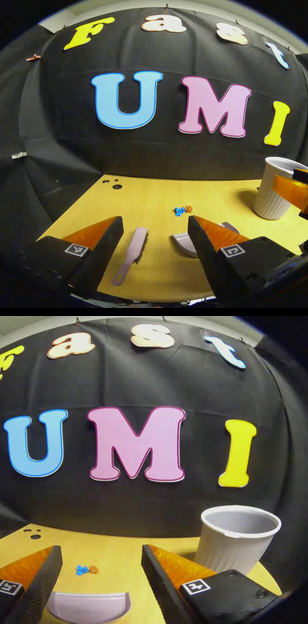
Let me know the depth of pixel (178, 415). approx. 551mm
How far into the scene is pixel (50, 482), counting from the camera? approx. 567mm
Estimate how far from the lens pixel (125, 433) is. approx. 551mm
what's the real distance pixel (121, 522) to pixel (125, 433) approx. 398mm
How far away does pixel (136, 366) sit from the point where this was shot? approx. 506mm
